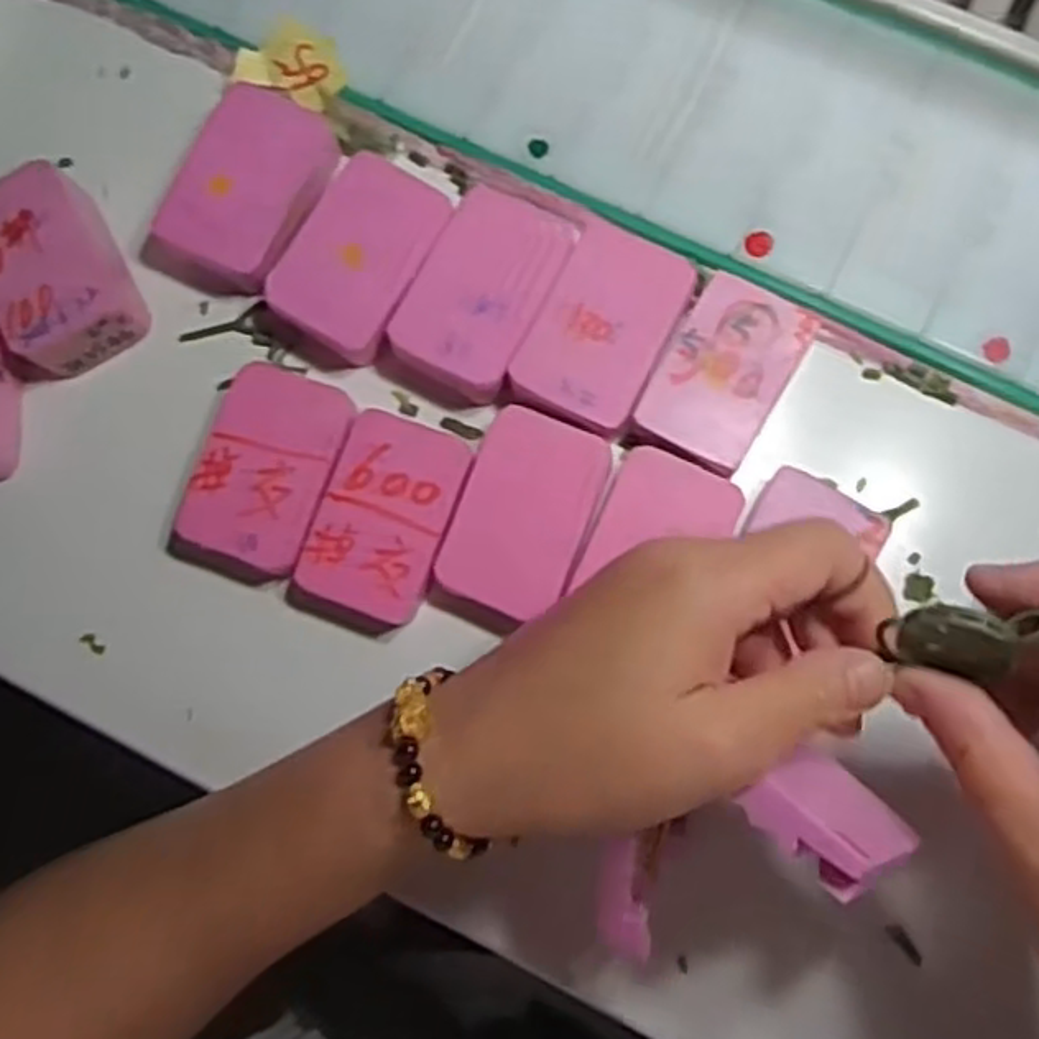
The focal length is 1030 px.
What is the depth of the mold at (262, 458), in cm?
38.4
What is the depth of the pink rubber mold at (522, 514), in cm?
37.8
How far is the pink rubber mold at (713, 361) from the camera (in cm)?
37.6
